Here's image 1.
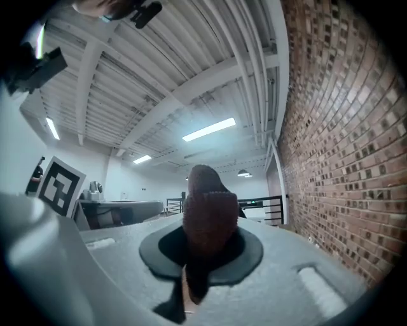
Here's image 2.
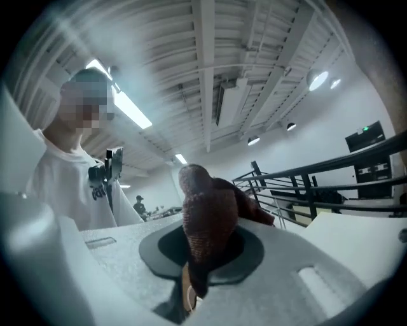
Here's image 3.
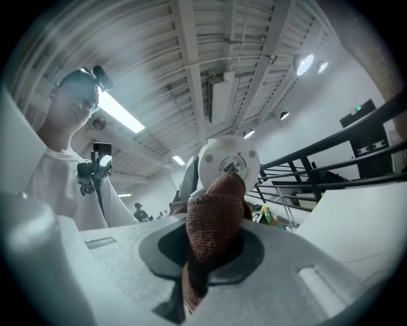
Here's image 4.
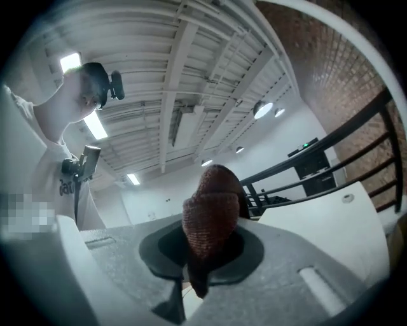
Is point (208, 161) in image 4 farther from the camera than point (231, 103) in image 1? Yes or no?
Yes.
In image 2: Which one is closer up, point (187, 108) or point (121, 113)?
Point (121, 113).
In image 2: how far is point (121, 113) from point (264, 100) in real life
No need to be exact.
360 cm.
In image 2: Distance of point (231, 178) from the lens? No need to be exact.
473 cm.
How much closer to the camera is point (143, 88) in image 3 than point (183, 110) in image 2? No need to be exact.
88 cm.
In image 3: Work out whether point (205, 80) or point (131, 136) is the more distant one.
Point (131, 136).
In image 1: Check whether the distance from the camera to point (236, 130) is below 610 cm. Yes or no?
Yes.
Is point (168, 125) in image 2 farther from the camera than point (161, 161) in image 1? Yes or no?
No.
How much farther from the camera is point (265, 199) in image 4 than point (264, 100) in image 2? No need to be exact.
269 cm.
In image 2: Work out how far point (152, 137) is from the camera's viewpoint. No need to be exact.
256 cm.
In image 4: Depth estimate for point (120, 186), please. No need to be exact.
310 cm.
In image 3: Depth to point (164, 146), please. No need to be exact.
326 cm.
